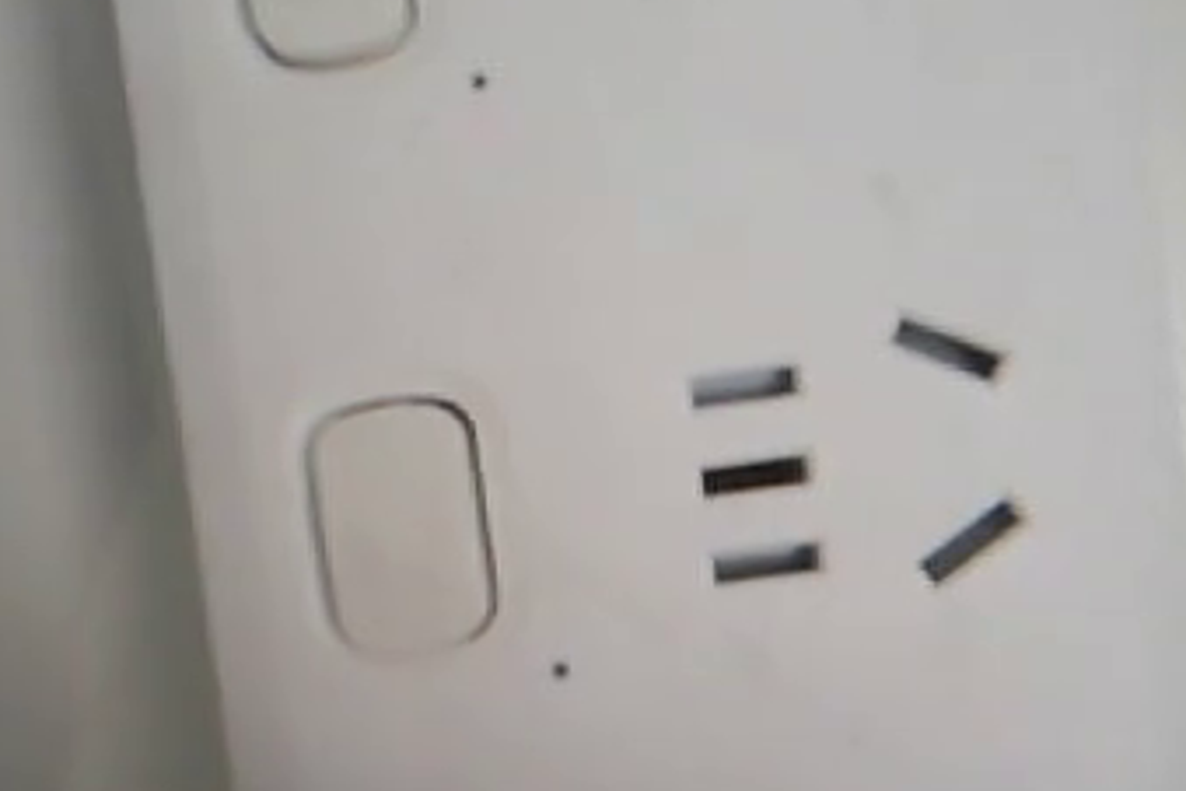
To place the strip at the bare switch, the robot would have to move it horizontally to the left in the image.
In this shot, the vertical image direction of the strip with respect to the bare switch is down.
